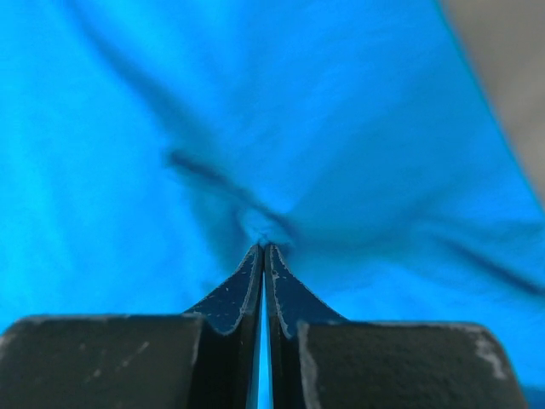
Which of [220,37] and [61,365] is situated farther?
[220,37]

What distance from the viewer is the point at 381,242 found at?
0.154m

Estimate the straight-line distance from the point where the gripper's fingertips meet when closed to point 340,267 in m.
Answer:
0.041

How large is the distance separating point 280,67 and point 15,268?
0.197 metres

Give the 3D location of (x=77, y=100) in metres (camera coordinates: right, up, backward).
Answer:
(-0.088, 0.048, -0.150)

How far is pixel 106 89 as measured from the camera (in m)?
0.146

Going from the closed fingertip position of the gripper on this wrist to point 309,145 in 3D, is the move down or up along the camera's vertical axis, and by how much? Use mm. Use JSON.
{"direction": "up", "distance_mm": 46}

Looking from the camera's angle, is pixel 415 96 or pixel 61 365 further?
pixel 415 96

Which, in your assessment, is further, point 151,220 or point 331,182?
point 151,220

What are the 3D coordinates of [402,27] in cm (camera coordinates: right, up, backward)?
(4.5, 6.2, -11.4)

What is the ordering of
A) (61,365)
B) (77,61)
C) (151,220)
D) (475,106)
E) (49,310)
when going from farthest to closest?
(49,310), (151,220), (77,61), (475,106), (61,365)

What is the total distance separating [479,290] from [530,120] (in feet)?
0.256

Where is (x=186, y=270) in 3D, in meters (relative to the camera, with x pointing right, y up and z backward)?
(-0.046, -0.034, -0.179)

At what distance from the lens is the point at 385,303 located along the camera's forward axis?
0.543ft

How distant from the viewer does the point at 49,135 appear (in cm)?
16.0

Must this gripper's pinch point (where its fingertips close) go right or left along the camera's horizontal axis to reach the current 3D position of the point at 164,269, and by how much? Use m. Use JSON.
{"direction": "left", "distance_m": 0.055}

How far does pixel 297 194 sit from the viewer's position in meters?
0.150

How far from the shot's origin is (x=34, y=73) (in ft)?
0.486

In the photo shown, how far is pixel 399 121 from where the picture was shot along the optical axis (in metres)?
0.129

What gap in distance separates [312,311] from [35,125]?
160mm

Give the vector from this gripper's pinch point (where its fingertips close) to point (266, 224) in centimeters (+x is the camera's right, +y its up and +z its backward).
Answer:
(0.1, 1.2, -1.0)

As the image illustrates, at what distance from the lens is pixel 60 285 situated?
201 mm

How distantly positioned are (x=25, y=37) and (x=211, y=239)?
0.119m

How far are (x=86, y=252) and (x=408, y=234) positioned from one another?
0.171 metres

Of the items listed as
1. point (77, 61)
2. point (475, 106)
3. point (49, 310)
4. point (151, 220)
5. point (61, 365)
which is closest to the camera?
point (61, 365)

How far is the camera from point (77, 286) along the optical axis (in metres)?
0.199

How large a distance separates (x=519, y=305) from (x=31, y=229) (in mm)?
253
